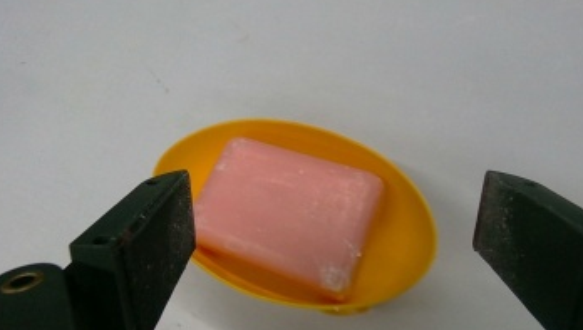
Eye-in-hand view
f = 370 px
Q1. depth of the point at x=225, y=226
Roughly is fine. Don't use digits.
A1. Fifteen centimetres

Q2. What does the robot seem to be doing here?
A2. It seems to be reaching with an open gripper toward a dish and the block on it.

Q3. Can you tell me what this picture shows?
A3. A pink block that looks like a bar of soap sits in an oval yellow-orange dish on a pale surface, with dark gripper fingers on either side.

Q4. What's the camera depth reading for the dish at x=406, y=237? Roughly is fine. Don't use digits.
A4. Fourteen centimetres

